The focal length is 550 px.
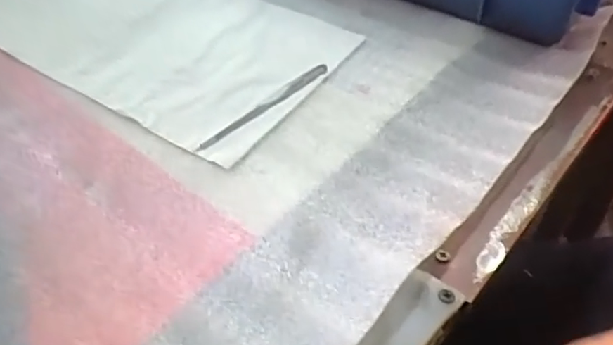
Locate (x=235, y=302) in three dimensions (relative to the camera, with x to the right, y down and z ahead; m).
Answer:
(-0.033, 0.060, 0.257)

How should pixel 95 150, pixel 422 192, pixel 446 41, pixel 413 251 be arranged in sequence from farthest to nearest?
pixel 446 41
pixel 95 150
pixel 422 192
pixel 413 251

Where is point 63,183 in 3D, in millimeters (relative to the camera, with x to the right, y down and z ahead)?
(-143, 6, 327)

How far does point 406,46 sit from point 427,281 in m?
0.197

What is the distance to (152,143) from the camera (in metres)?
0.344

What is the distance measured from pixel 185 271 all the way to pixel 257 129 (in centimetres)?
10.7

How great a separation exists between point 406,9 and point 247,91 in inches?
5.74

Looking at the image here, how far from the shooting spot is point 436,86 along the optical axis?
35.7 cm

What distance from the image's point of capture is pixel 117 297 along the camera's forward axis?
0.267m

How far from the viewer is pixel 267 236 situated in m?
0.284

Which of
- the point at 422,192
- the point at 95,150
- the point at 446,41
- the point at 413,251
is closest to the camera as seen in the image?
the point at 413,251

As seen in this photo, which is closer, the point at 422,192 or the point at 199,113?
the point at 422,192

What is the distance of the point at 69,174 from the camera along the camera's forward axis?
33.2cm

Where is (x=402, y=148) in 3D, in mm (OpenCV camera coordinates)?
(56, -14, 322)

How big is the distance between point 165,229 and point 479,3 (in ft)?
0.860

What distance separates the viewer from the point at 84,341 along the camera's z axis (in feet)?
0.819

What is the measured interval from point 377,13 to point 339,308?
0.261m

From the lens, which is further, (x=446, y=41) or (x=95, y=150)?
(x=446, y=41)

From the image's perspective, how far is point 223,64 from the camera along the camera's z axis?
401mm

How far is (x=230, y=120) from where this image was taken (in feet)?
1.159

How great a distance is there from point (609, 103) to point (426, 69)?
0.113 metres

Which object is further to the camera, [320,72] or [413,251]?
[320,72]

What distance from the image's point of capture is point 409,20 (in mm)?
419
